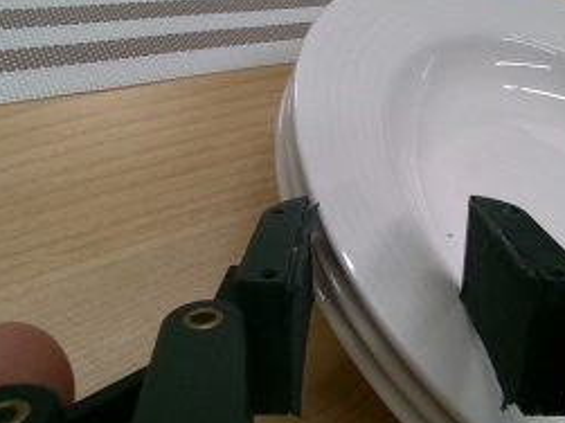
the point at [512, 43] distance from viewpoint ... 18 centimetres.
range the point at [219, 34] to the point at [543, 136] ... 14 centimetres.
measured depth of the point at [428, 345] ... 8 centimetres.
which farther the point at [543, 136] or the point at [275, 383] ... The point at [543, 136].
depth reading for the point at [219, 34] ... 22 centimetres.
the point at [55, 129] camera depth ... 17 centimetres.
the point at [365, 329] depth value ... 9 centimetres.
